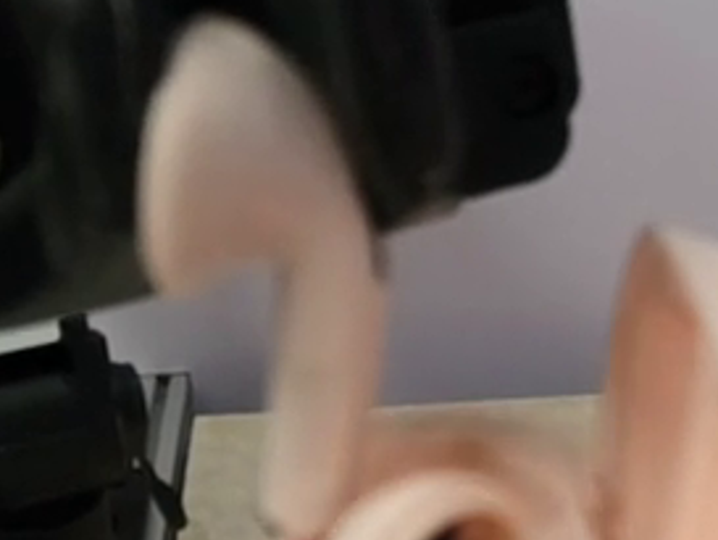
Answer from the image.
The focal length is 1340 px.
> Can you tell how far pixel (519, 277) is from the camera? No need to be exact.
0.79 metres
> What's the depth of pixel (130, 46) in this frame? No need to be exact.
0.06 metres
> Give the depth of pixel (490, 185) relative to the camera. No need to be exact.
0.15 metres
> Is the camera more than 0.03 metres away from pixel (167, 111)?
yes
> Of the two, pixel (466, 72) and pixel (469, 233), which one is farther back?
pixel (469, 233)
